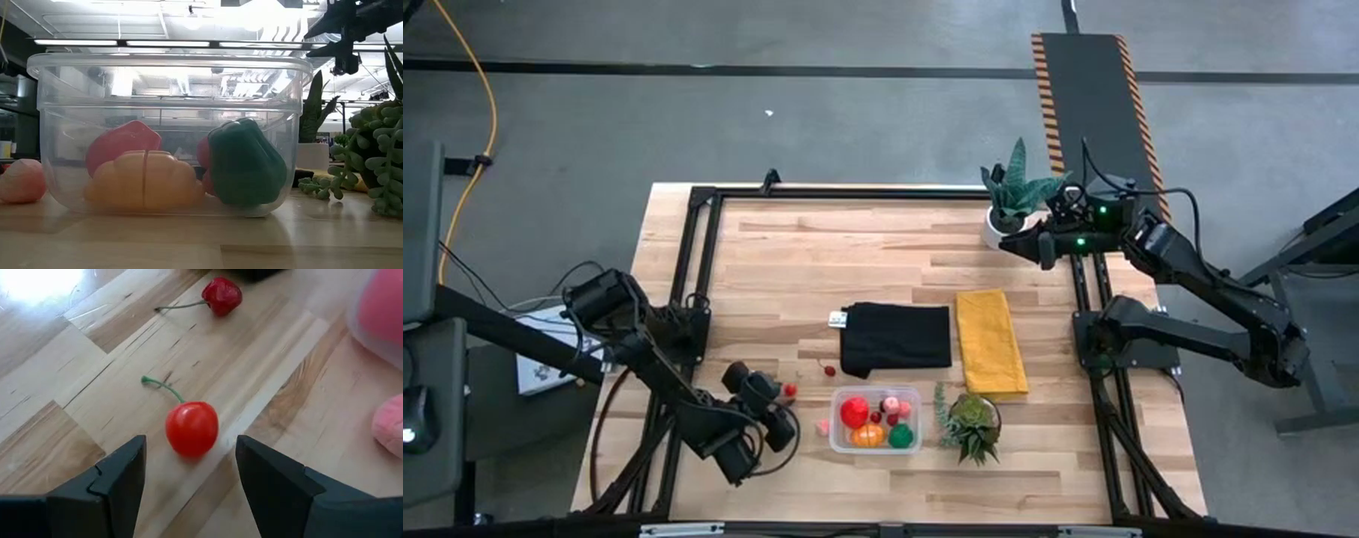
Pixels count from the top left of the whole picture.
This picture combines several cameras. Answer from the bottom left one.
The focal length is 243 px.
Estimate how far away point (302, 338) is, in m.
0.148
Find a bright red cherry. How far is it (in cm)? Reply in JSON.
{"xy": [190, 427], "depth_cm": 10.5}
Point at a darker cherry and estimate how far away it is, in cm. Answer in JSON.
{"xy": [222, 294], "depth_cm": 14.0}
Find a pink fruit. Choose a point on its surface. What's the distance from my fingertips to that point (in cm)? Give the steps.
Where the fingertips would meet: at (196, 448), depth: about 11.0 cm
Pink fruit: at (392, 424), depth: about 10.9 cm
Forward = object depth - fingertip depth = 10.9 - 11.0 = -0.1 cm
Right of the fingertips: about 8.9 cm
Down from the fingertips: about -1.0 cm
Distance = sqrt(forward^2 + right^2 + down^2) = sqrt((-0.1)^2 + 8.9^2 + (-1.0)^2) = 9.0 cm
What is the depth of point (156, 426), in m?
0.121
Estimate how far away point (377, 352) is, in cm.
13.8
